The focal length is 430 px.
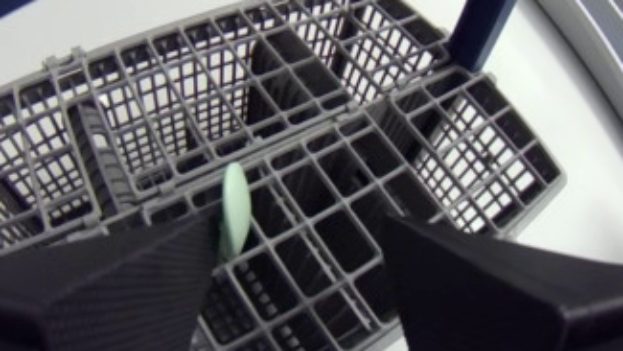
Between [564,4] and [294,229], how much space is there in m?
0.450

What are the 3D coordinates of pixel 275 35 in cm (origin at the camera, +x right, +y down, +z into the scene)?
(-1.6, -6.0, 18.1)

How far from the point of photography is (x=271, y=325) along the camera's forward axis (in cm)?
11.8

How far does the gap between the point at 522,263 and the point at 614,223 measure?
33.2cm

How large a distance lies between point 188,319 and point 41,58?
0.990 ft

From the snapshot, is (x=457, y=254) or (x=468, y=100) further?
(x=468, y=100)

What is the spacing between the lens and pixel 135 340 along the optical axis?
65 mm

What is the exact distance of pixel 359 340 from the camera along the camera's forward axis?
122 millimetres

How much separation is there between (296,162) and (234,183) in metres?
0.043

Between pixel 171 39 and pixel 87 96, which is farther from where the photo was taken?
pixel 171 39

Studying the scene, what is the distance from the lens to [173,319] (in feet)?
0.271

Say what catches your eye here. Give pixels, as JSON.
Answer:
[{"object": "cutlery basket", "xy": [338, 71]}]

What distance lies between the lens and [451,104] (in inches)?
6.92

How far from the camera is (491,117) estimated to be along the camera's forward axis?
0.171 meters

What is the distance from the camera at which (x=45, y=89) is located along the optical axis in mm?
147

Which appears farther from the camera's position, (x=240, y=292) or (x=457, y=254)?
(x=240, y=292)

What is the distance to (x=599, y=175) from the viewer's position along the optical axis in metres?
0.332

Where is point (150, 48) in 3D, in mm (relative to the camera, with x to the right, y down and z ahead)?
(-66, -50, 164)
